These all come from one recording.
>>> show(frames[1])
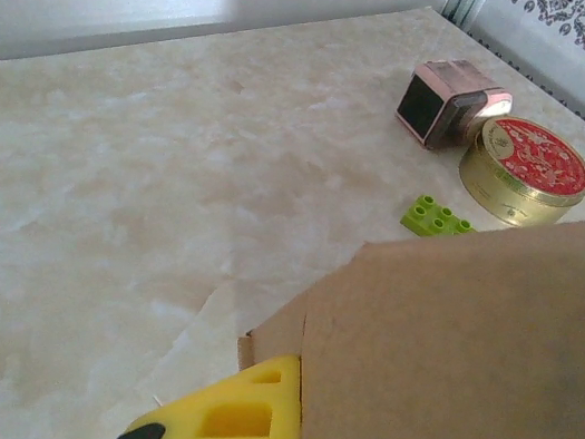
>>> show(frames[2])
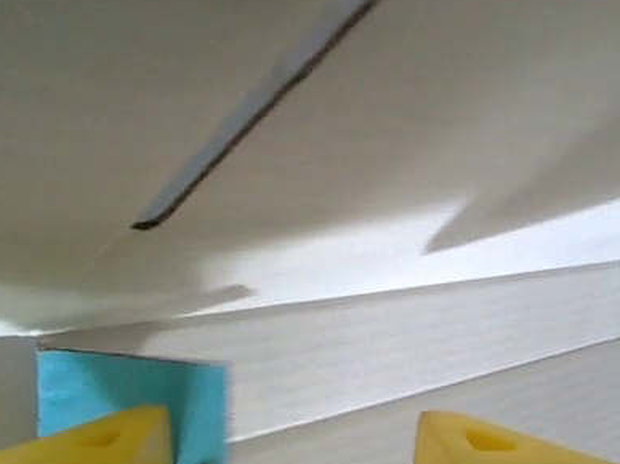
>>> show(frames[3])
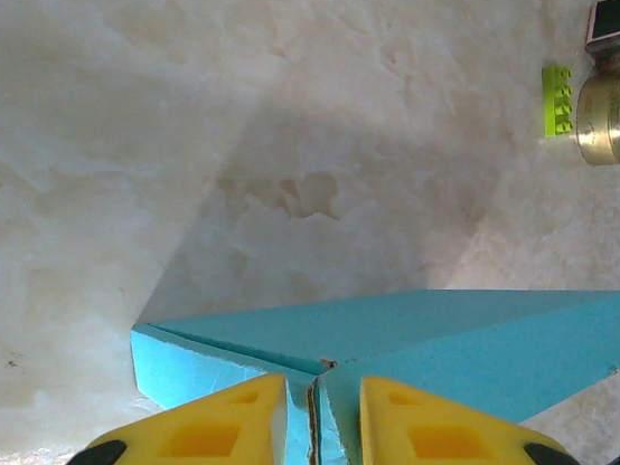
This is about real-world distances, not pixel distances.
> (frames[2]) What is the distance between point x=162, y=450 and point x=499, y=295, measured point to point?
12.2 centimetres
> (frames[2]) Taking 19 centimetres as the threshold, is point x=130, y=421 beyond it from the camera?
no
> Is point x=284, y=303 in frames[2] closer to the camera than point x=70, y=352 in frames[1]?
yes
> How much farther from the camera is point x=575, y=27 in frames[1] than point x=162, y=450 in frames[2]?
45.9 centimetres
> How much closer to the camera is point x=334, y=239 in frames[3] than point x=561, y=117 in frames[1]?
23.4 centimetres
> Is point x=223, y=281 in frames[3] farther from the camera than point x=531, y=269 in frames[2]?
yes
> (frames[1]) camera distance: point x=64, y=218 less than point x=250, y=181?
yes
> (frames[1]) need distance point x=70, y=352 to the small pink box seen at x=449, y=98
32.1 centimetres
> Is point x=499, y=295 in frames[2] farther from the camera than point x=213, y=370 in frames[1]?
no
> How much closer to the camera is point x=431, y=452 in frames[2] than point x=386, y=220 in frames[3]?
19.8 centimetres
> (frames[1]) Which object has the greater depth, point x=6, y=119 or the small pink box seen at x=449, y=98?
the small pink box seen at x=449, y=98
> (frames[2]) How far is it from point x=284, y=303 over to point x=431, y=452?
5.7 centimetres
